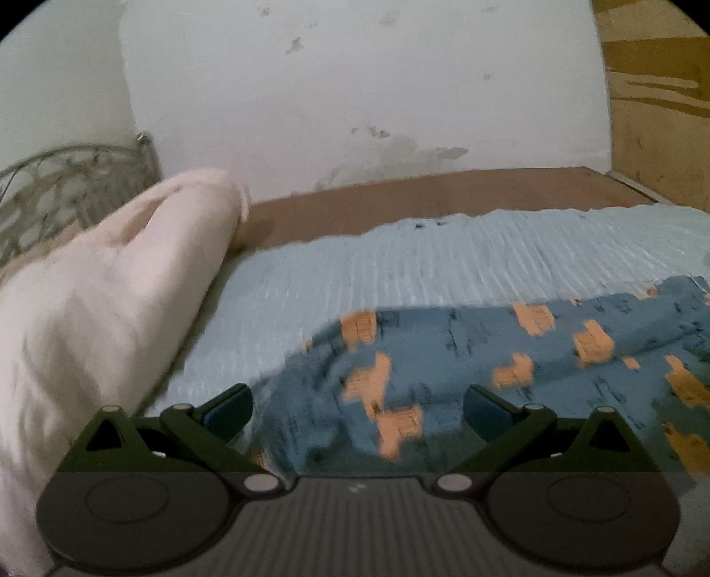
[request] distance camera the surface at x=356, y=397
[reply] 28.2 centimeters or so.
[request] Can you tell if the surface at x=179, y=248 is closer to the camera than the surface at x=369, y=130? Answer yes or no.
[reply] Yes
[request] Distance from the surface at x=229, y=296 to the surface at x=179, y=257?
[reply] I'd say 12.4 centimeters.
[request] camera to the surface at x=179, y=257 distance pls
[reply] Somewhere near 47.3 centimeters.
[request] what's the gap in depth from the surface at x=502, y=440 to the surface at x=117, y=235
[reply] 64.5 centimeters behind.
